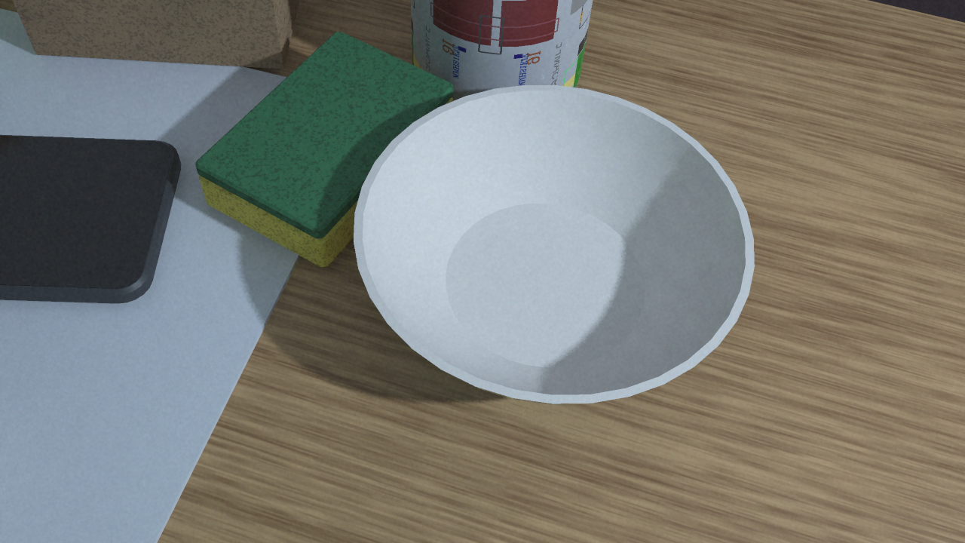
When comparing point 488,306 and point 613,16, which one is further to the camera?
point 613,16

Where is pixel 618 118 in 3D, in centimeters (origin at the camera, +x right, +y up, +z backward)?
(5.2, 5.8, -37.3)

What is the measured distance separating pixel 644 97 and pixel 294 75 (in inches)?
5.91

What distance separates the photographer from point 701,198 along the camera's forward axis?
358 mm

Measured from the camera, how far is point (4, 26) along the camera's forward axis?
1.418 feet

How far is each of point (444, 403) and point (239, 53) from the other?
184mm

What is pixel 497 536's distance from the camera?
0.31 meters

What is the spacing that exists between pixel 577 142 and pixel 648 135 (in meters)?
0.03

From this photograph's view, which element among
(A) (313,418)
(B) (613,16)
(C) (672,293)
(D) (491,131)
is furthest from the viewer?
(B) (613,16)

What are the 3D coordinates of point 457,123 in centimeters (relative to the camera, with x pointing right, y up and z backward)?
(-1.0, 5.6, -36.9)

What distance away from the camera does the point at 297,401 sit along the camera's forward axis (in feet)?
1.09

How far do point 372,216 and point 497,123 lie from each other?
68 millimetres

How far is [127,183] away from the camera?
0.37 metres

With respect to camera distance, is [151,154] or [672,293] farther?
[151,154]

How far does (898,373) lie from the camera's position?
0.35 m

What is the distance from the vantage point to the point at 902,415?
0.34 m

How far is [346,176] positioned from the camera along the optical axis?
358 millimetres

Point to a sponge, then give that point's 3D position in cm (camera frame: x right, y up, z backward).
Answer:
(317, 145), at (-6.2, 4.7, -36.7)
